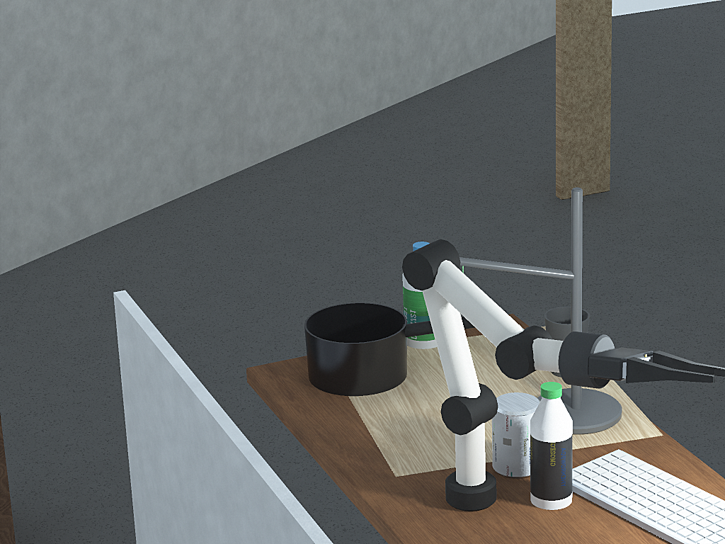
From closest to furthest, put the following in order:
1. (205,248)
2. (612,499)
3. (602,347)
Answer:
1. (602,347)
2. (612,499)
3. (205,248)

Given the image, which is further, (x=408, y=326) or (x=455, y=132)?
(x=455, y=132)

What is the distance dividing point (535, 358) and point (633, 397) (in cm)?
229.1

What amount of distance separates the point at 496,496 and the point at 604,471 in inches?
6.54

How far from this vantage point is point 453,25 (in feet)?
24.355

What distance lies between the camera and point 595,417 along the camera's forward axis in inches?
120.44

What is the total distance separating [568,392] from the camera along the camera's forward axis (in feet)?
10.326

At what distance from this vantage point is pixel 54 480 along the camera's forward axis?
4569 mm

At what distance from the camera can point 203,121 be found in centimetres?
638.1

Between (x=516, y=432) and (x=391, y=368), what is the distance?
14.79 inches

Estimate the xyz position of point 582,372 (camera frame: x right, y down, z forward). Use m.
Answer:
(0.289, 0.132, 2.570)

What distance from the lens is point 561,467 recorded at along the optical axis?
110.17 inches

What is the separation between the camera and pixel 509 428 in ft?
9.446

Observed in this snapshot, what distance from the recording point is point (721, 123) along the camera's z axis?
22.521ft

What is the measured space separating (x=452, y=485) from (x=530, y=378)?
451 millimetres

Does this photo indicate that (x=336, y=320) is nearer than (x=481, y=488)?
No

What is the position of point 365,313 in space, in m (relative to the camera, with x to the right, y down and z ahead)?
(0.005, 0.070, 3.316)
